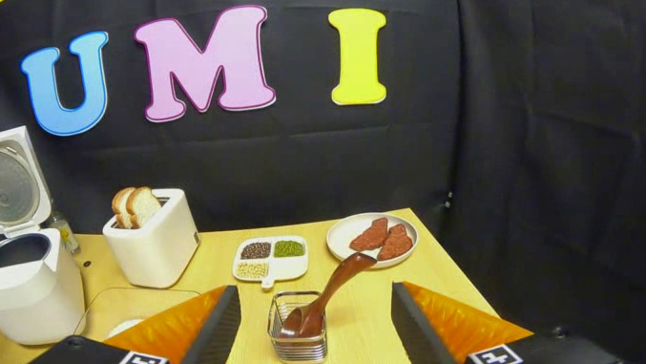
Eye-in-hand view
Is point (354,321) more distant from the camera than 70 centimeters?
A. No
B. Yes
A
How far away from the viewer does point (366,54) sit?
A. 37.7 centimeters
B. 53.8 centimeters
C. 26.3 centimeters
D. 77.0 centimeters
D
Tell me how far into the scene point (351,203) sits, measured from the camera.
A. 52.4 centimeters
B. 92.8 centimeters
B
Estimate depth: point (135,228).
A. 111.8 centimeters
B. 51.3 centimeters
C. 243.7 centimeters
B
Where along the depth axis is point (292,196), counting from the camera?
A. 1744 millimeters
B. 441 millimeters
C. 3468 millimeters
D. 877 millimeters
D
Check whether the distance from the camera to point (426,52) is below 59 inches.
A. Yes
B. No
A
